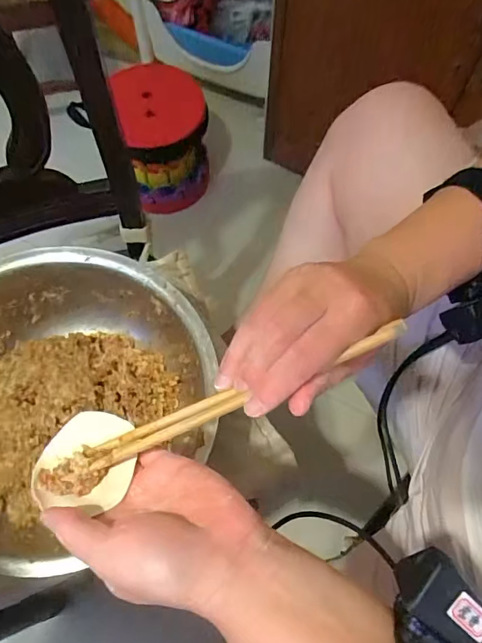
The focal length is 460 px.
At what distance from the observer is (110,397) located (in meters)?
0.52

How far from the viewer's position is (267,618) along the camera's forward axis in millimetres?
203

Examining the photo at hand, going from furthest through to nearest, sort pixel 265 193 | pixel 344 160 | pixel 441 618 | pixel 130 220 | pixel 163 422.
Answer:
pixel 265 193
pixel 130 220
pixel 344 160
pixel 163 422
pixel 441 618

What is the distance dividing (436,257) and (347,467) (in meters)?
0.70

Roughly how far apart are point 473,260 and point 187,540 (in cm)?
27.0

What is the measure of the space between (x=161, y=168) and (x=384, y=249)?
907 millimetres

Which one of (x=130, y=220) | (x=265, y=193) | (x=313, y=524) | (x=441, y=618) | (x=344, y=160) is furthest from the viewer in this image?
(x=265, y=193)

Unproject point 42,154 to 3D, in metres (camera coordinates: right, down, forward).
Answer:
(-0.229, -0.182, 0.567)

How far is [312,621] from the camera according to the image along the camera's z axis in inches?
8.11

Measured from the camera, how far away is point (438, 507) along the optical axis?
34.2cm

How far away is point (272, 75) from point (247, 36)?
0.26 m

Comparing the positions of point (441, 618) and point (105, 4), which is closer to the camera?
point (441, 618)

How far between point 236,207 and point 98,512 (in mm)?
1109

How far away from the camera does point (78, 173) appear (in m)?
1.43

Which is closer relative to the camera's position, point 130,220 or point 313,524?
point 130,220

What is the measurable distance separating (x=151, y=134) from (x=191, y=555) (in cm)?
98.9

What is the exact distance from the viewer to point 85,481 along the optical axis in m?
0.28

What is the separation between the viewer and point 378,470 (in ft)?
3.03

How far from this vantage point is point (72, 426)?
309 mm

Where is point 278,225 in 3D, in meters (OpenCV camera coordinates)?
(0.102, -0.241, 1.325)

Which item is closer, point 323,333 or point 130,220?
point 323,333

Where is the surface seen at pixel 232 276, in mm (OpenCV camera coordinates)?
(-26, -102, 1298)

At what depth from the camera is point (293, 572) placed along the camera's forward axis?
8.61 inches
